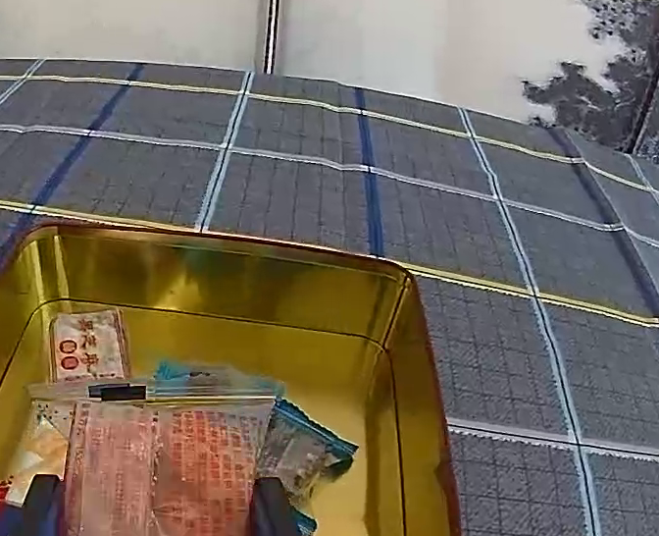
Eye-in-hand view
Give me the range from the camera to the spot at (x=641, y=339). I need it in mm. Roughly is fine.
358 mm

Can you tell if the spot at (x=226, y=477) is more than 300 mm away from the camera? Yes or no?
no

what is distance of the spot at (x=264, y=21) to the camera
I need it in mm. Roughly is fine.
679 mm

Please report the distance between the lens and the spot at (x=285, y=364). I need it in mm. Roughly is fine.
278 mm

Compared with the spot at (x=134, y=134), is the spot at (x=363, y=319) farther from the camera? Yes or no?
no

